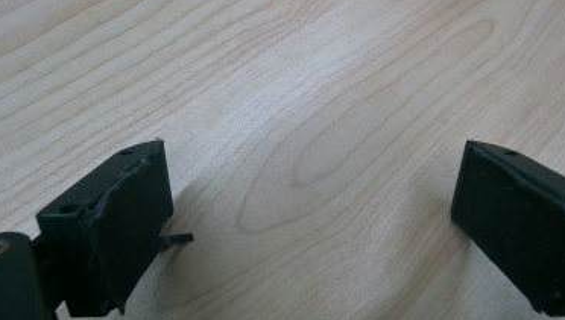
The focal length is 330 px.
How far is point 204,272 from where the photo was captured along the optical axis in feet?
0.300

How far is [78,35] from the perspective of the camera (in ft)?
0.423

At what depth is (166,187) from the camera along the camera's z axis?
0.088m

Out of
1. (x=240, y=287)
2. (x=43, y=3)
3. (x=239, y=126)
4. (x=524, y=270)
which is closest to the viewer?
(x=524, y=270)

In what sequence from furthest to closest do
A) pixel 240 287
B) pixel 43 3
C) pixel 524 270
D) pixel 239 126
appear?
pixel 43 3 > pixel 239 126 > pixel 240 287 > pixel 524 270

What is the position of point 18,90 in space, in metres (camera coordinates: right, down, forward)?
(-0.093, -0.025, 0.118)

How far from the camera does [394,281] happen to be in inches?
3.53

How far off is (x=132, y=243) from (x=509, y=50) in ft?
0.469

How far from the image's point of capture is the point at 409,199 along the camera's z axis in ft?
0.327

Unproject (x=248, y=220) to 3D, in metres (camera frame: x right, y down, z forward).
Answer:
(-0.010, 0.018, 0.097)

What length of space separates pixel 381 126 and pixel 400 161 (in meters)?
0.014

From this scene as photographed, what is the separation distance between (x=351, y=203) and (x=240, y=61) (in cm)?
6.6

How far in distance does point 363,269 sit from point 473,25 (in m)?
0.107

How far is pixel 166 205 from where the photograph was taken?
0.303 feet

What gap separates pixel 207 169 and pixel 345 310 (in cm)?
5.8

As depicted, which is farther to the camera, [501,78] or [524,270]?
[501,78]

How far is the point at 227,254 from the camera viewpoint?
93 mm

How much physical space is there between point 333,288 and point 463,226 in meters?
0.041

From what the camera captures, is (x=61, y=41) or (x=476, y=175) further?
(x=61, y=41)

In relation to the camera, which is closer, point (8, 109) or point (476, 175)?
point (476, 175)

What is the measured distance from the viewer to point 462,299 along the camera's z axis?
87 mm

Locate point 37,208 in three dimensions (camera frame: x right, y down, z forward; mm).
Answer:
(-74, 15, 100)

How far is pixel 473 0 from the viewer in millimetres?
135
